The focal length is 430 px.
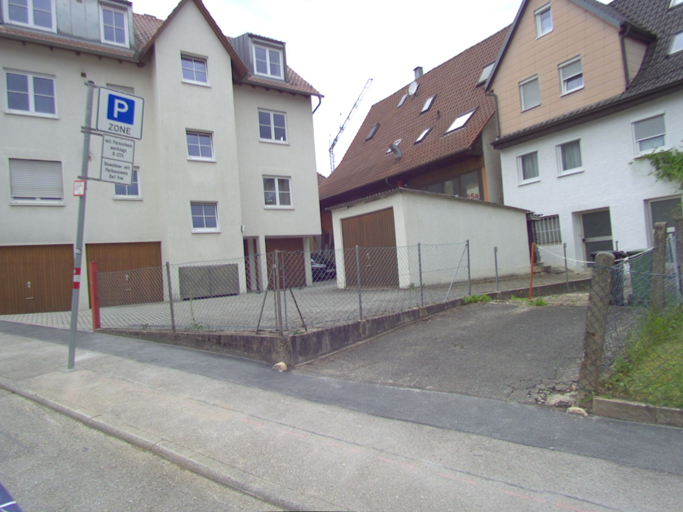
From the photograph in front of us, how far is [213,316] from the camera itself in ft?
27.6

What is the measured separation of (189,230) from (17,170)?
17.7ft

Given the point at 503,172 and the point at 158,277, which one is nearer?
the point at 158,277

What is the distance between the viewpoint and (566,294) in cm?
916

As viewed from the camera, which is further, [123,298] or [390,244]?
[123,298]

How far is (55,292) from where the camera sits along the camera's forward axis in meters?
13.0

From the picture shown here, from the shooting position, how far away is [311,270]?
20007 mm

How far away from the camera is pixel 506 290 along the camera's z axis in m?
8.94

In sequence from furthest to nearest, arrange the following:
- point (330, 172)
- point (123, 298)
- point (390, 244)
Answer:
point (330, 172), point (123, 298), point (390, 244)

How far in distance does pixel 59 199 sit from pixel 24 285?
9.25 feet

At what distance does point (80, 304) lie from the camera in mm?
13294

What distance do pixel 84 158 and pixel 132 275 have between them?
4098 millimetres

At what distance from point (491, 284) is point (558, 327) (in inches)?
175

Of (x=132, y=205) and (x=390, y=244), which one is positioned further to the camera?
(x=132, y=205)

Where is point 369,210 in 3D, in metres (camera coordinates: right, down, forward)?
(0.79, -1.24, 12.10)

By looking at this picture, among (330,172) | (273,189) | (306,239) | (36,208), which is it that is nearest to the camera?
(36,208)

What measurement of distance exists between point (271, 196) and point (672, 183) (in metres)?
13.5

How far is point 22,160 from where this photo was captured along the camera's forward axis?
12.6 meters

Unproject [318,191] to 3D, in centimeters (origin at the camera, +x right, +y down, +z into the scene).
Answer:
(-106, -282, 1915)

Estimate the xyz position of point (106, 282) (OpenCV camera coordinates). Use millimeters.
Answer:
(-7954, 862, 13868)

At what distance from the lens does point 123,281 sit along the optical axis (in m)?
14.1

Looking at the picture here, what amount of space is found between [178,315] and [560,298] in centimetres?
784

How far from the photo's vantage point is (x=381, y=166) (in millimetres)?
22597
